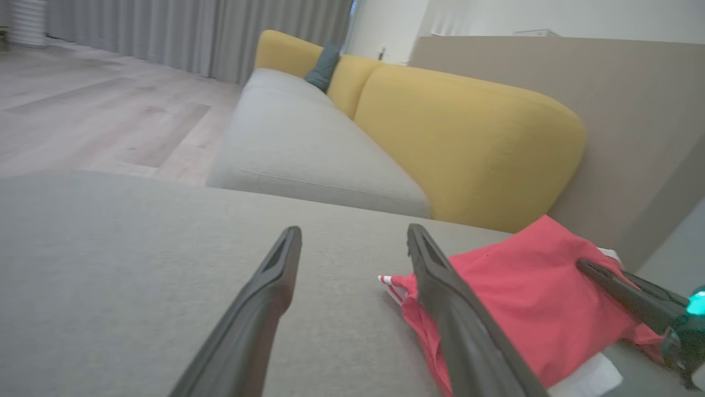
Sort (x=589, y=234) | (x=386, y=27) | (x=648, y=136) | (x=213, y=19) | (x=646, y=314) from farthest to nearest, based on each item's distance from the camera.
(x=213, y=19) > (x=386, y=27) > (x=589, y=234) > (x=648, y=136) > (x=646, y=314)

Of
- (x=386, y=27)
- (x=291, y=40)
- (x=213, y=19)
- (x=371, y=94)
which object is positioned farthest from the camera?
(x=213, y=19)

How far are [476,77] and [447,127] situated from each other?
543 mm

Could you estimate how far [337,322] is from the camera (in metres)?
0.237

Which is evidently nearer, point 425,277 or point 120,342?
point 425,277

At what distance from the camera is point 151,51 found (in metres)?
2.883

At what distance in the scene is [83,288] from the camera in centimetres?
19.6

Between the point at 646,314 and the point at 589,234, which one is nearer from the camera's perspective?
the point at 646,314

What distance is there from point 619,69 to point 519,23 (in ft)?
2.831

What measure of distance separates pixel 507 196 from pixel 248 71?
11.342ft

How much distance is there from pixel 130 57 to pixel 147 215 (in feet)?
12.087

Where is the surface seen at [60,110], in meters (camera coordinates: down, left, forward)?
(-0.497, 1.448, 1.255)

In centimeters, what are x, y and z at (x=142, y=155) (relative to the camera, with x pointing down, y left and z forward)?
(-23.3, 89.8, 112.9)

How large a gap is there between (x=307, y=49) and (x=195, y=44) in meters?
1.491

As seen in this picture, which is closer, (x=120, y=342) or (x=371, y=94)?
(x=120, y=342)

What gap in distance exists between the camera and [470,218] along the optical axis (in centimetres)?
72.2

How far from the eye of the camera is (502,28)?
54.77 inches

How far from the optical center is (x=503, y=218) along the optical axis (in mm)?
731

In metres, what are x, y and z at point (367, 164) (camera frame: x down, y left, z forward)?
(-0.125, -0.041, 0.741)

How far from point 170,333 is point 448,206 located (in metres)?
0.701

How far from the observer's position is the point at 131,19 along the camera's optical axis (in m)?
2.704

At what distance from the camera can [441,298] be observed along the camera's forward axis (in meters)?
0.077

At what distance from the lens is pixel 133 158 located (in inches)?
42.86
